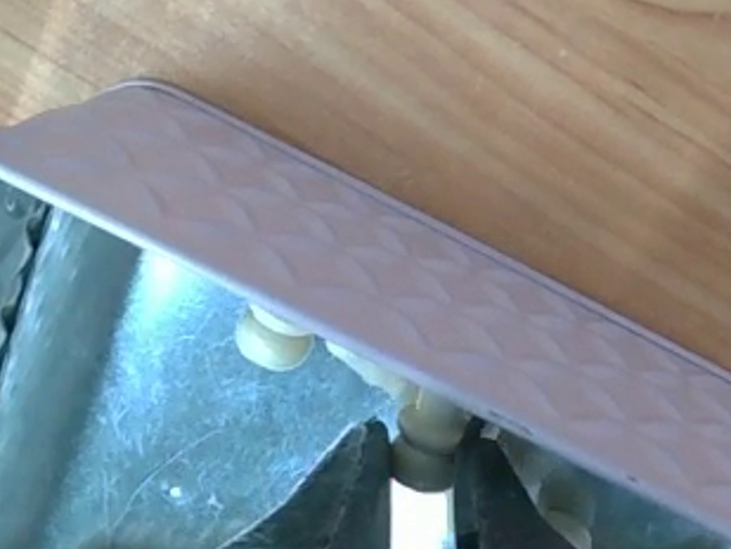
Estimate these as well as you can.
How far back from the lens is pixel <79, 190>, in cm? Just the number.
12.5
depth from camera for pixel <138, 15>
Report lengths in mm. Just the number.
163
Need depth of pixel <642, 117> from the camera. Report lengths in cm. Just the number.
14.7
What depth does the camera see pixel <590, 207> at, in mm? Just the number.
153
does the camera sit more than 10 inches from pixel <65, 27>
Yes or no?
no
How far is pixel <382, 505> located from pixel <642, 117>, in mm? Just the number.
68
